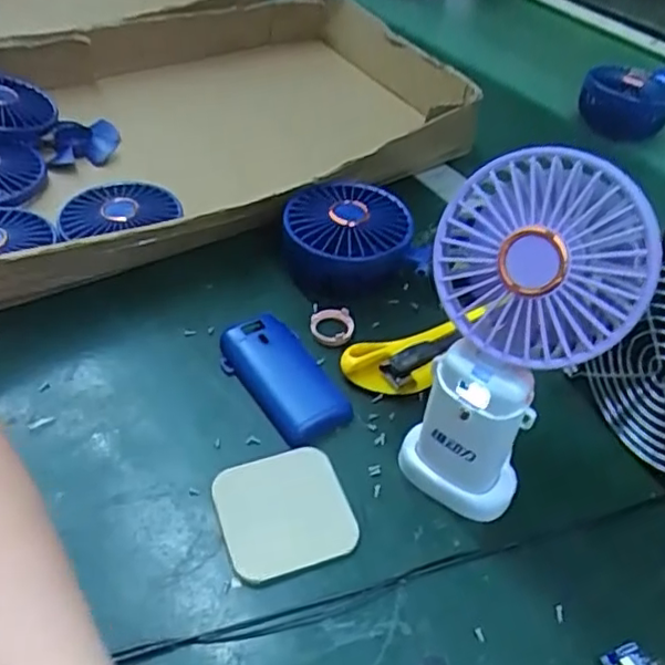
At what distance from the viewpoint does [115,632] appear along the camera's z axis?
0.30 meters

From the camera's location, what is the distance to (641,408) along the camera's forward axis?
1.180 ft

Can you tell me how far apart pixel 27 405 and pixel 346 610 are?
0.698 ft

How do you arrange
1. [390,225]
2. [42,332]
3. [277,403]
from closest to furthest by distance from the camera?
[277,403], [42,332], [390,225]

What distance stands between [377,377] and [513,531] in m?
0.12

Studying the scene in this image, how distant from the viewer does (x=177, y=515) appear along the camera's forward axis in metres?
0.35

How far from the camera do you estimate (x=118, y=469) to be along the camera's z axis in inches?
14.30

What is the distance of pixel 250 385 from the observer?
1.322ft

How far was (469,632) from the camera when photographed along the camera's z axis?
311 mm

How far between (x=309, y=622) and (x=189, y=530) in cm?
7.5

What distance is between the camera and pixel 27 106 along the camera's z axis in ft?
1.75

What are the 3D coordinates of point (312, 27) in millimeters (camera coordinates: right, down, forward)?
(-23, -348, 762)

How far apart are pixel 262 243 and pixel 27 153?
8.06 inches

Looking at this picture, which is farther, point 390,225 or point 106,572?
point 390,225

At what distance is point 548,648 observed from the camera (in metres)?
0.31

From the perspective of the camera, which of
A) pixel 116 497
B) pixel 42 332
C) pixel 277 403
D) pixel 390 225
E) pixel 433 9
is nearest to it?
pixel 116 497

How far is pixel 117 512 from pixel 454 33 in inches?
39.39

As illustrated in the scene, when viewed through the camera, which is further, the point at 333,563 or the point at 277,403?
the point at 277,403

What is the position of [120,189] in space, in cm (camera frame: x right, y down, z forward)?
(-15.9, -10.7, 50.1)

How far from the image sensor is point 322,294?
464 mm

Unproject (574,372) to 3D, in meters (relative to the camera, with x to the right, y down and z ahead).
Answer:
(0.152, 0.025, 0.420)

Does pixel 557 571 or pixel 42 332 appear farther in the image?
pixel 42 332

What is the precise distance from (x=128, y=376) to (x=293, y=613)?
174 mm
